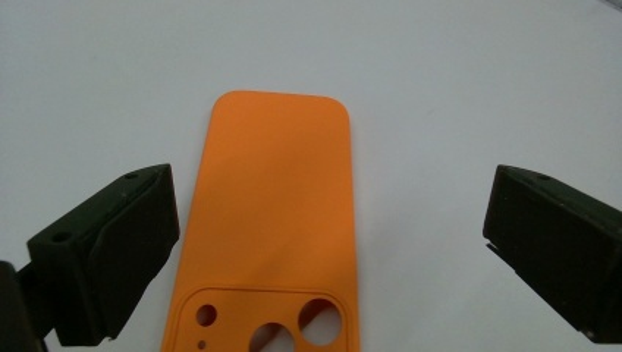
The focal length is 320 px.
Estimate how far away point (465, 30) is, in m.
0.244
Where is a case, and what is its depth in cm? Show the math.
Location: (275, 213)
Endpoints: (189, 221), (354, 221)
Size in pixels = 354 - 189 = 165 px
Actual size ≈ 7.4 cm
Distance = focal length · actual size / size in pixels = 320 · 7.4 / 165 = 14.4 cm
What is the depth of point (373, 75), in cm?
21.2
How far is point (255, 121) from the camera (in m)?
0.172
